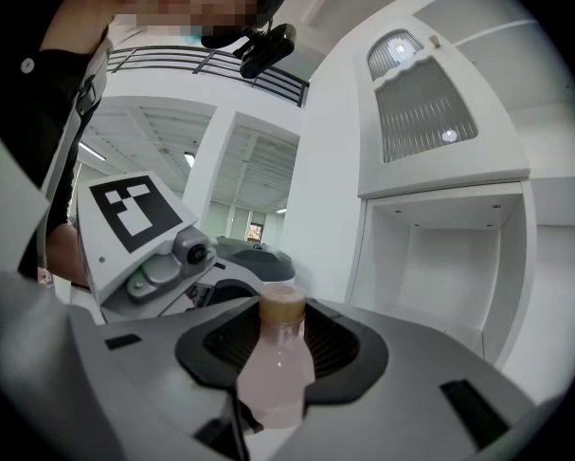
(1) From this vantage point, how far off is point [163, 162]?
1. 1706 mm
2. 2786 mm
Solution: 2.
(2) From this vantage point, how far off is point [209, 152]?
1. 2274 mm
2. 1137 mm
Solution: 2.
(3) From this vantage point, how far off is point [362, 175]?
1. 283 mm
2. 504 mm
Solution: 1.
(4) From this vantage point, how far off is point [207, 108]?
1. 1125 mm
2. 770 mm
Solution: 1.
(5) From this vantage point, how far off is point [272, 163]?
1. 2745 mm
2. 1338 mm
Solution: 1.
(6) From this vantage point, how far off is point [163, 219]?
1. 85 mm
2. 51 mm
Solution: 1.
